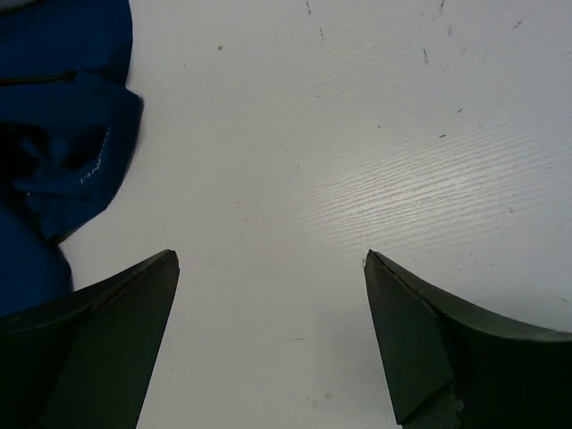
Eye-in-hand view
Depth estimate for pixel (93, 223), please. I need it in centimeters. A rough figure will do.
Approximately 49 centimeters.
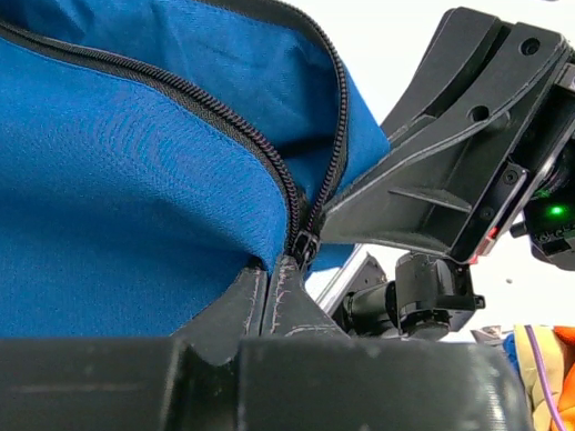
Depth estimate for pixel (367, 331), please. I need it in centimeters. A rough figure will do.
Approximately 49 centimeters.
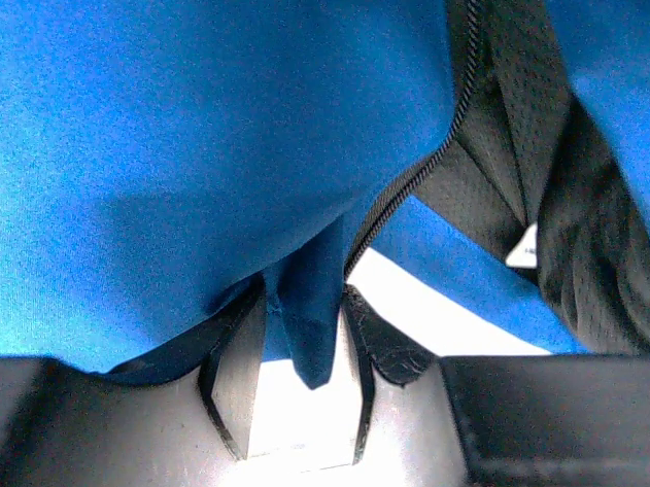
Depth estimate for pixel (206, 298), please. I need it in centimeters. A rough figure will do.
Approximately 13 centimeters.
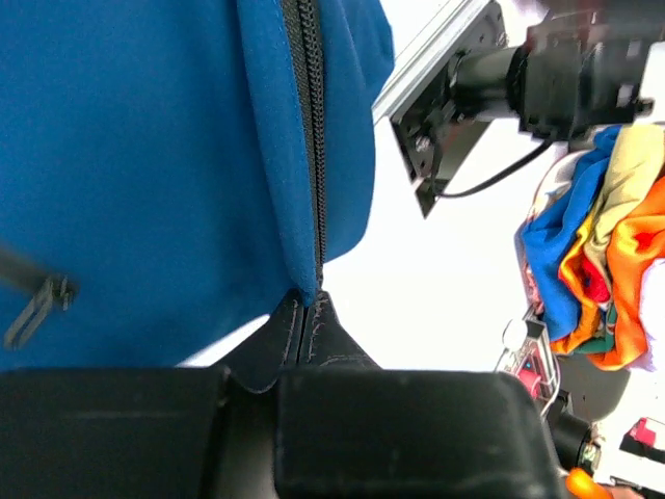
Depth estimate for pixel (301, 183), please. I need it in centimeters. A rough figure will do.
Approximately 14 centimeters.
